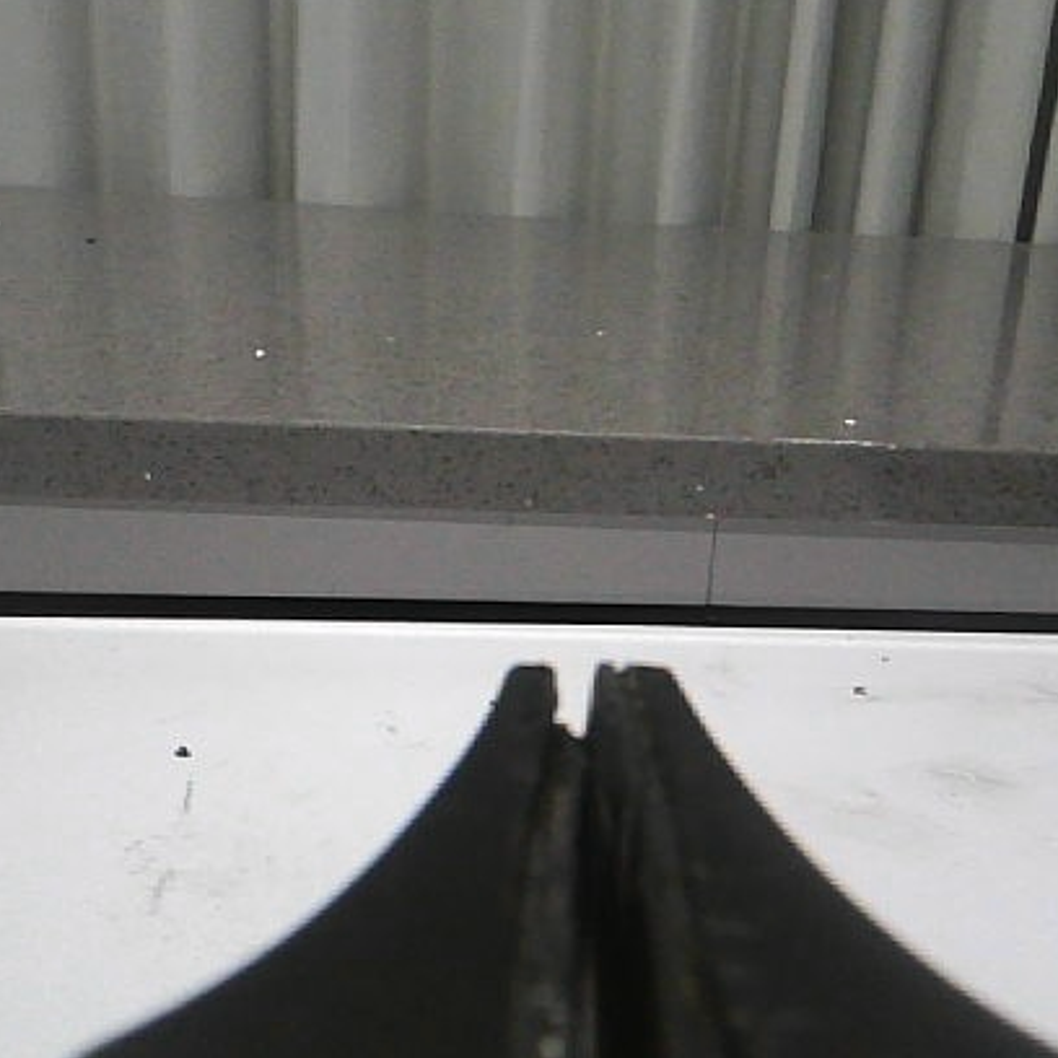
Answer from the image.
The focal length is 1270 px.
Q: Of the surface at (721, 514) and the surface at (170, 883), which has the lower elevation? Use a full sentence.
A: The one that's lower is the surface at (170, 883).
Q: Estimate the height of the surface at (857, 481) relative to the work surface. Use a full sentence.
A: Relative to the work surface, the height of the surface at (857, 481) is 7.7 centimeters.
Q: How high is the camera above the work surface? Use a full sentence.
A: The camera is 27.0 centimeters above the work surface.
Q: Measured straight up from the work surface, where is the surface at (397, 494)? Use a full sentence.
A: Relative to the work surface, the height of the surface at (397, 494) is 6.2 centimeters.
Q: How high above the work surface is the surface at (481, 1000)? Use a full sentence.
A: The surface at (481, 1000) is 22.5 centimeters above the work surface.
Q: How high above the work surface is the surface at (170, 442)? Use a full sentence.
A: The surface at (170, 442) is 8.4 centimeters above the work surface.
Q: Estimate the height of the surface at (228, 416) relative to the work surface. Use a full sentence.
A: The surface at (228, 416) is 9.5 centimeters above the work surface.
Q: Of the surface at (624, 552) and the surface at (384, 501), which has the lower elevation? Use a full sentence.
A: The one that's lower is the surface at (624, 552).
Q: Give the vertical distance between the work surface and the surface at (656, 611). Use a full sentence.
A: Relative to the work surface, the height of the surface at (656, 611) is 0.0 centimeters.
